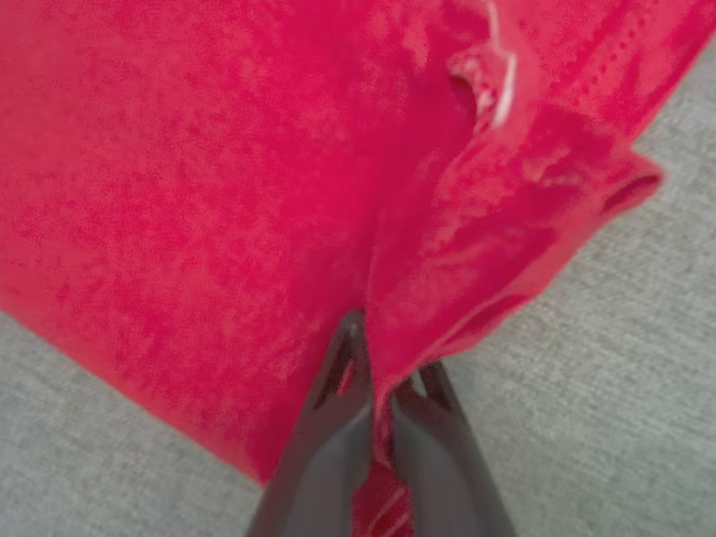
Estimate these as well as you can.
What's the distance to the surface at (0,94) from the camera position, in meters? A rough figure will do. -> 0.11m
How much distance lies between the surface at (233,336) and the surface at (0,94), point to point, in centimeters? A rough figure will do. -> 7cm
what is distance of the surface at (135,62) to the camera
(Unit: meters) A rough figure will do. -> 0.10m
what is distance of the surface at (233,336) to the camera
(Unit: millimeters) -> 104mm
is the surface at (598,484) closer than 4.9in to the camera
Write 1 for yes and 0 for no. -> 1
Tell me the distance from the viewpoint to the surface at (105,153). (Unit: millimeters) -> 105mm
